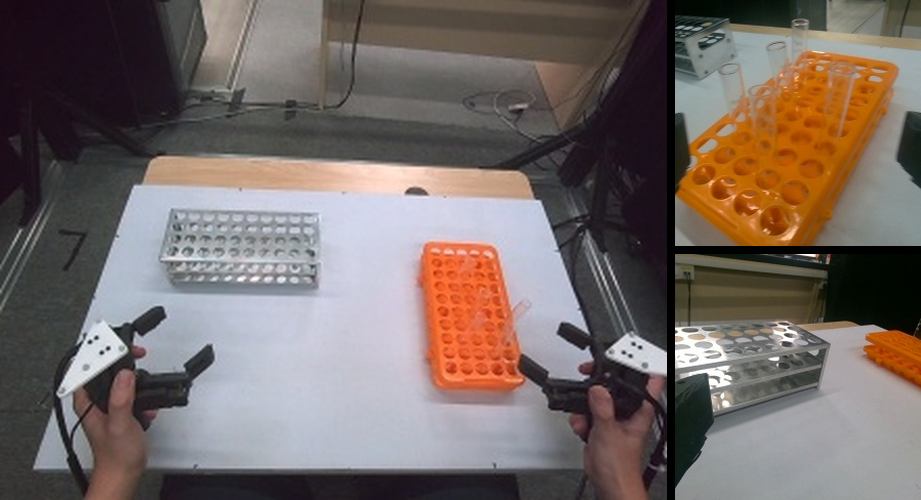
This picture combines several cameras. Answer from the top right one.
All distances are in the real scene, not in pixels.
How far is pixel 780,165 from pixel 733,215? Around 2 inches, point to point.
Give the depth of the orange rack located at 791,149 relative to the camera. Depth: 7 inches.
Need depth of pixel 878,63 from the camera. Estimated at 11 inches.
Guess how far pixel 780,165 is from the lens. Approximately 7 inches.
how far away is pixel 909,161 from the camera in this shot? I'd say 3 inches.
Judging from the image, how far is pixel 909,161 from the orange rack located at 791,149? Just about 4 inches.
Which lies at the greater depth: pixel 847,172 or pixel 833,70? Pixel 847,172 is further.
